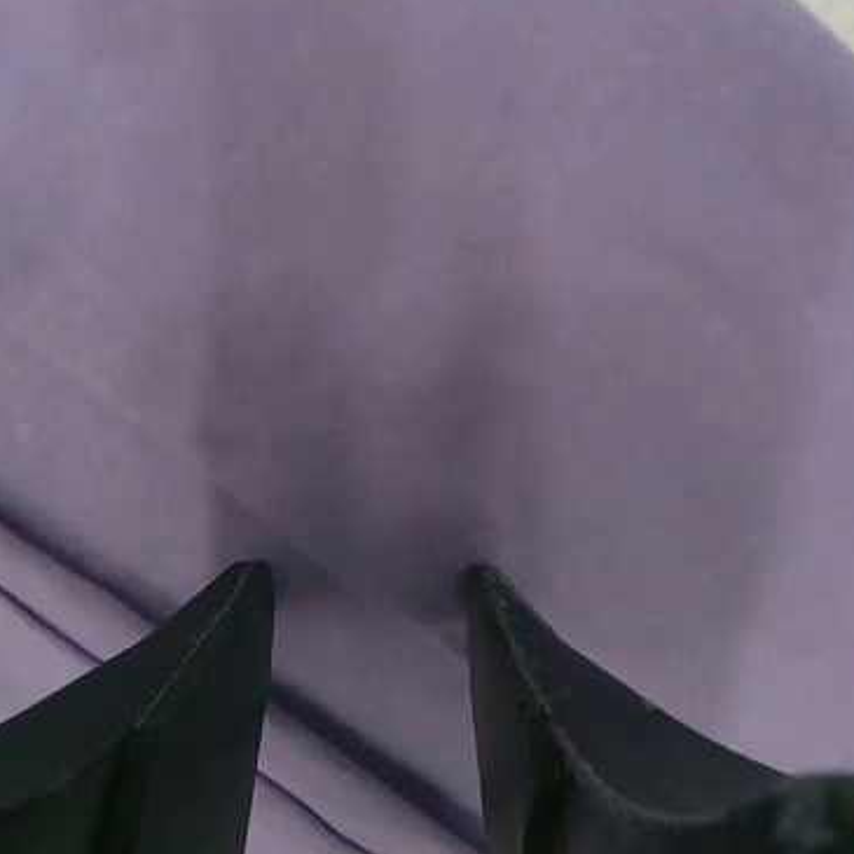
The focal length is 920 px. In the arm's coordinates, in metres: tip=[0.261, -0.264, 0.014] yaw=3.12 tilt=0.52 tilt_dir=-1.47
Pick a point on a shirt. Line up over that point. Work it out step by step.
Shirt: at (473, 214)
Where the gripper would land: (369, 571)
Gap right in the image ≈ 0.016 m
Gap up in the image ≈ 0.058 m
Image right, in the arm's axes = (cos(yaw), sin(yaw)) = (cos(3.12), sin(3.12)) = (-1.000, 0.022)
Image up, in the arm's axes = (-sin(yaw), cos(yaw)) = (-0.022, -1.000)
Move = gap right × image right + gap up × image up = 0.016 × (-1.000, 0.022) + 0.058 × (-0.022, -1.000) = (-0.017, -0.058) m
Goal = tip + move = (0.261, -0.264) + (-0.017, -0.058) = (0.244, -0.322) m
Distance to move = √((-0.017)² + (-0.058)²) = 0.060 m
Lined up before the move (within 0.02 m)? 0.060 ≥ 0.02, so no
